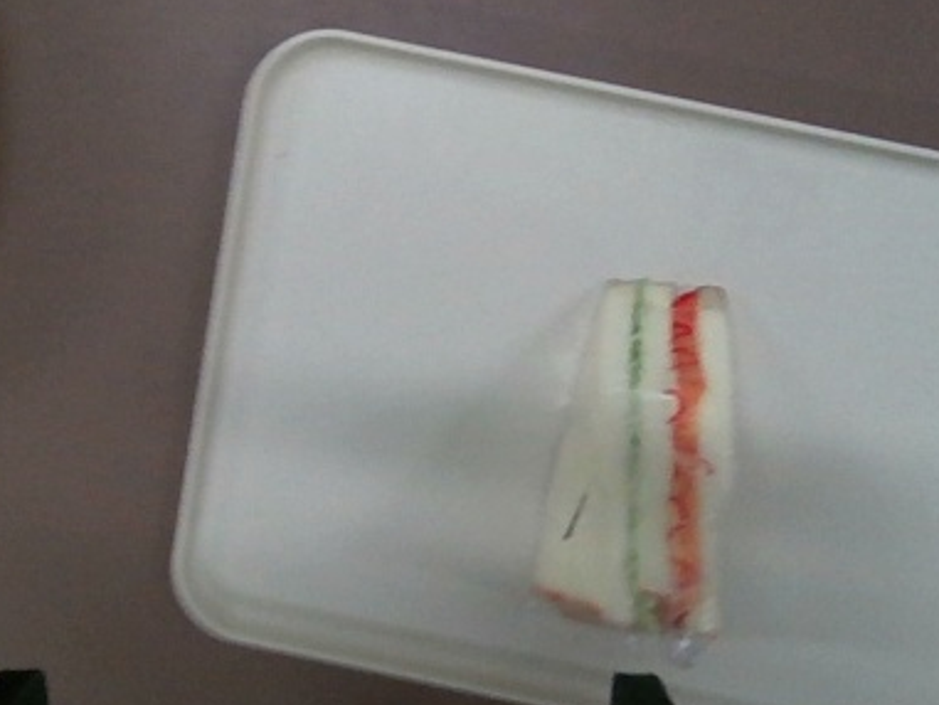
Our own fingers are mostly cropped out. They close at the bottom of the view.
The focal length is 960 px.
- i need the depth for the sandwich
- 407 mm
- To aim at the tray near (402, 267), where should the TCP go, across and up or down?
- 11 mm right, then 58 mm up
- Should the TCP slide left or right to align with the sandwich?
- right
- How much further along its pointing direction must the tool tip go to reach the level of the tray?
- 249 mm
